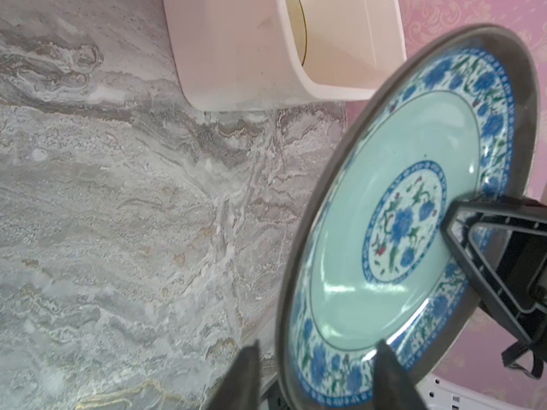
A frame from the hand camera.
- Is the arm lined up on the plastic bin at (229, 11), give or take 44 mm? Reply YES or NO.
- NO
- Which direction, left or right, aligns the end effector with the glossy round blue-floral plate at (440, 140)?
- right
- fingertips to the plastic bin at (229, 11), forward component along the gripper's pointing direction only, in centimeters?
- 31.9 cm
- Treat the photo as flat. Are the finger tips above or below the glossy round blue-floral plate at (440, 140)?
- below
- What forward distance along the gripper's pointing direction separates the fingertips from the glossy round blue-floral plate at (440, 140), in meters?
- 0.067 m
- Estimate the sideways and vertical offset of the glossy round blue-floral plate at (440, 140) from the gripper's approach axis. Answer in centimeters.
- right by 5.0 cm, up by 2.9 cm
